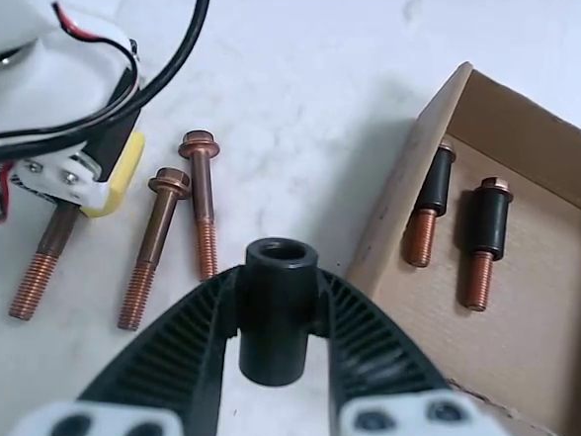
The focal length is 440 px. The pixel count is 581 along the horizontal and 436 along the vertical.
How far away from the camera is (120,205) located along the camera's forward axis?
217 mm

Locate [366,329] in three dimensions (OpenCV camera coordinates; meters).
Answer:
(0.017, 0.025, 0.101)

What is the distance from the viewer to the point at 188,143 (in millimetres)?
224

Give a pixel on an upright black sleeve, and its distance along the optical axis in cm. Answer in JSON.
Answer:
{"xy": [280, 320], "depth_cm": 11.9}

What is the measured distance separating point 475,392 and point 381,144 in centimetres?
14.1

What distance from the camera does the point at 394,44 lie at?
0.958ft

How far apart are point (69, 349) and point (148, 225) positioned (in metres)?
0.061

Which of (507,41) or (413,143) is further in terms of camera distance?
(507,41)

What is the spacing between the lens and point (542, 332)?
240 millimetres

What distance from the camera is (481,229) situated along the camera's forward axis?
0.786 ft

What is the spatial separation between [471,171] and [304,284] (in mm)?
186

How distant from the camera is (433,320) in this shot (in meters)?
0.229

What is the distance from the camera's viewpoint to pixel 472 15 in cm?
31.9

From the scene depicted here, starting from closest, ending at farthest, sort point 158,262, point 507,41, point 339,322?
point 339,322
point 158,262
point 507,41

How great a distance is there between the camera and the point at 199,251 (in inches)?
8.38

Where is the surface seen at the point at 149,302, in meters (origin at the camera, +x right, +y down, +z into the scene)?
(-0.064, 0.038, 0.203)

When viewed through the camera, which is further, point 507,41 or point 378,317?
point 507,41
